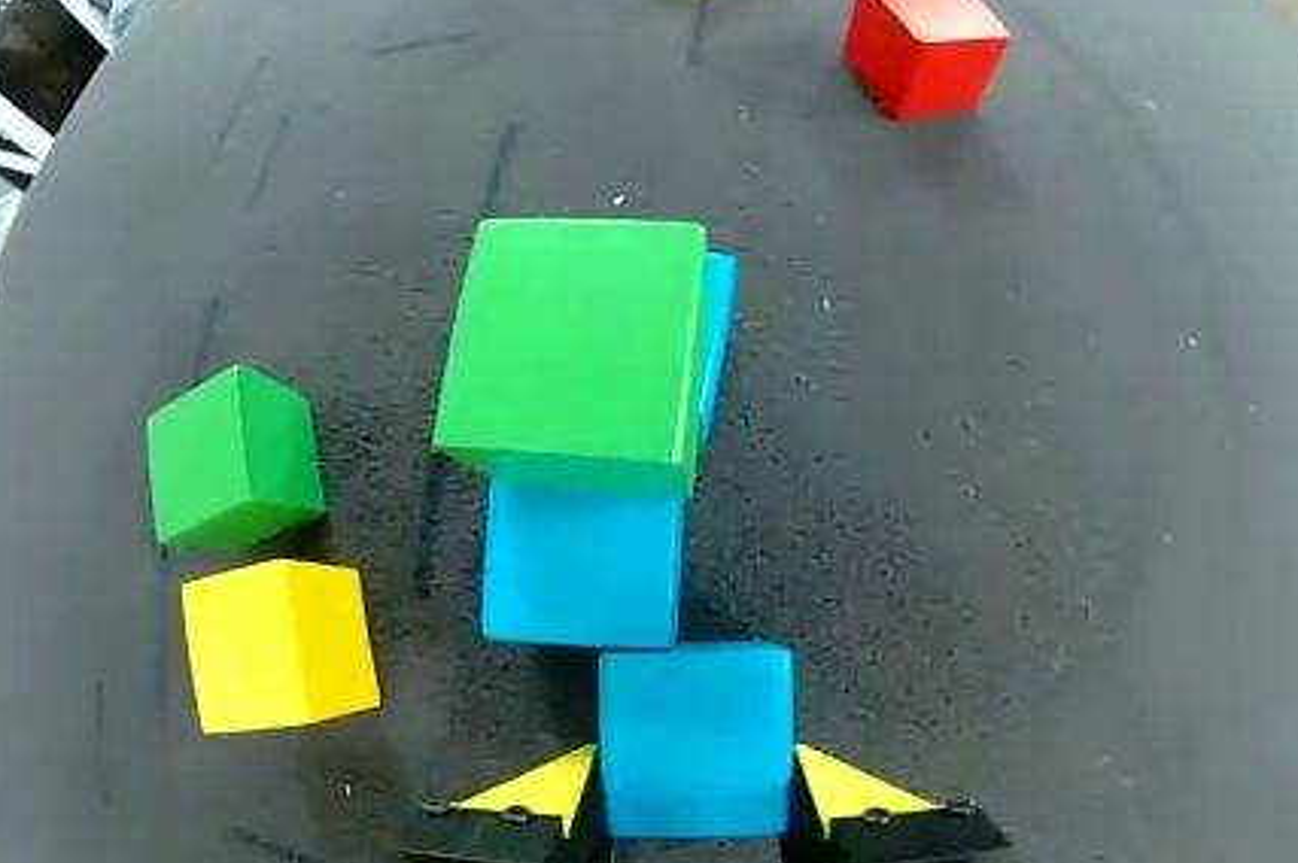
To slide the loose green cube at (235, 457) away from the centre of the photo, which side of it should you push on, right or left?
right
From the camera's view, is the claim 'the blue cube at (697, 736) is not right of the loose green cube at (235, 457)' mistaken?
yes
To approach the yellow cube at (275, 645) from the side facing the blue cube at (697, 736), do I come in from the right or left, in the camera view?
right
